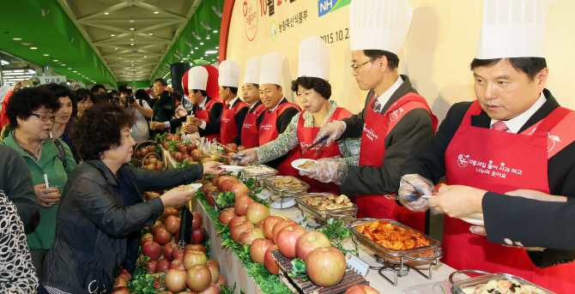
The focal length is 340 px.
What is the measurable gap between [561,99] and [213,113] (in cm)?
504

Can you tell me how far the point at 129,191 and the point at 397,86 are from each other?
191 cm

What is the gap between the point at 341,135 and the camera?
2686mm

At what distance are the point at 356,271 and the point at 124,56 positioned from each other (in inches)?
1079

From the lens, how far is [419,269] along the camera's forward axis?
1.38 m

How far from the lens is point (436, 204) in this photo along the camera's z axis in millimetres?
1288

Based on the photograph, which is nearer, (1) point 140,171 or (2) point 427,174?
(2) point 427,174

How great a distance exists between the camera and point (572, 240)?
39.9 inches

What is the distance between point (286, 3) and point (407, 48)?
2.64 m

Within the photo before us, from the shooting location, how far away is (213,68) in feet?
25.3

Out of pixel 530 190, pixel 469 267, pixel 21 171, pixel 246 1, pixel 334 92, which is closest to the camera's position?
pixel 530 190

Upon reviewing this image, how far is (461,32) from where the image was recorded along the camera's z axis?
2.36 m

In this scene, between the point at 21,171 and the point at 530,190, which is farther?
the point at 21,171

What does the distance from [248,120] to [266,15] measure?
86.6 inches

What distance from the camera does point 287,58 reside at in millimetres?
5172

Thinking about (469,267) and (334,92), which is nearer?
(469,267)

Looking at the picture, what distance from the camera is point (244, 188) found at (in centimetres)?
229

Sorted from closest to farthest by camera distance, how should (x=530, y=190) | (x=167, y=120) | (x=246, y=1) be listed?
(x=530, y=190) < (x=246, y=1) < (x=167, y=120)

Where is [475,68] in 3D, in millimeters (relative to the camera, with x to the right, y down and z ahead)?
(852, -359, 1547)

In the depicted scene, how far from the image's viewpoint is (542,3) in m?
1.46

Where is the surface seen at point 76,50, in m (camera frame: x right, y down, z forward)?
(-8.75, -4.03, 14.14)

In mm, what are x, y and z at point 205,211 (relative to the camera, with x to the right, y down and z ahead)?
(-607, 476, 2520)

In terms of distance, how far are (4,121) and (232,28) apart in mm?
5095
